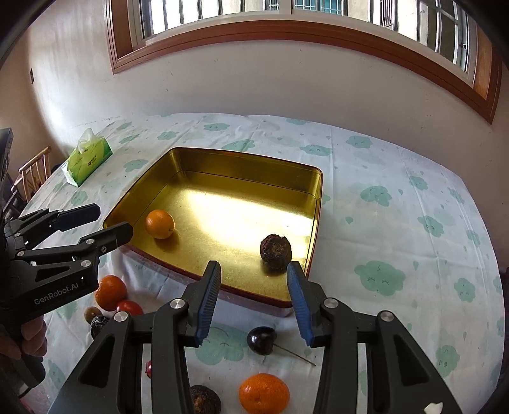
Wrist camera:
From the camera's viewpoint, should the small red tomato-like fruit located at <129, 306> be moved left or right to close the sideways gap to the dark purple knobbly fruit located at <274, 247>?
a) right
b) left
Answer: a
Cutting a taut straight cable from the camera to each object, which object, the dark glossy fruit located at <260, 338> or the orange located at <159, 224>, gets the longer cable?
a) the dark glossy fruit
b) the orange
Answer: b
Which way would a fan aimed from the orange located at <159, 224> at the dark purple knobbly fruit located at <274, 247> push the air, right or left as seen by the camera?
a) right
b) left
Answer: a
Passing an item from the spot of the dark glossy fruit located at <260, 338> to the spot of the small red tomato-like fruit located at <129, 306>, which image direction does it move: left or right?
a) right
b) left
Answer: b
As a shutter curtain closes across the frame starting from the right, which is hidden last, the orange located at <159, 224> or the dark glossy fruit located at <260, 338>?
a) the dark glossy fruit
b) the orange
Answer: b
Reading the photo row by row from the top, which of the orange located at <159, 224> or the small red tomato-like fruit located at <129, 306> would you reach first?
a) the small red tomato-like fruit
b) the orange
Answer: b
